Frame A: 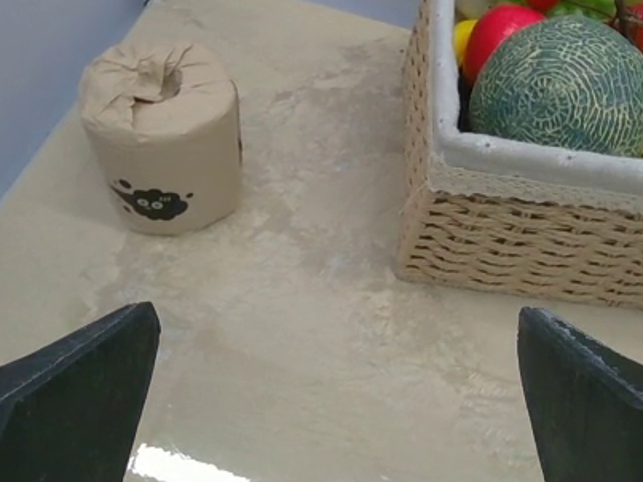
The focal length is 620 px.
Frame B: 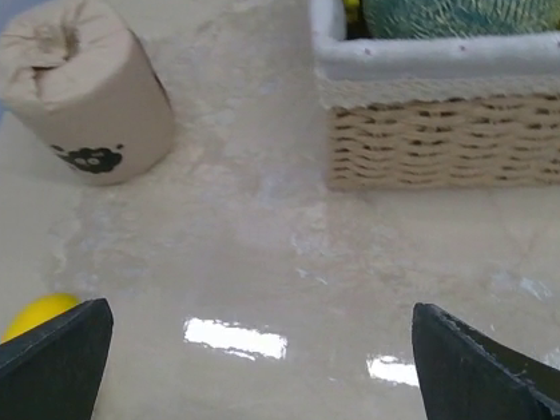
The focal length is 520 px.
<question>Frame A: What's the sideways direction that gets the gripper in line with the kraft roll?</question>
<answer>left</answer>
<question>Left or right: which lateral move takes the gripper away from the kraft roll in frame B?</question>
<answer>right</answer>
